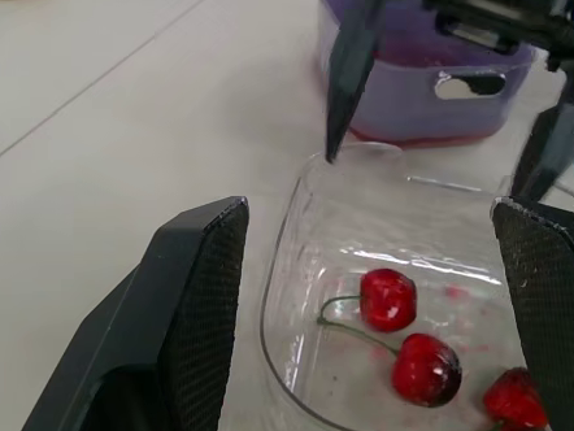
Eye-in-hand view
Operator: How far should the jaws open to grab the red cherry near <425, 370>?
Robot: I'd estimate 3.0 cm.
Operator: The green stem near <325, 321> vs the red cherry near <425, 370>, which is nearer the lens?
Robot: The closer one is the red cherry.
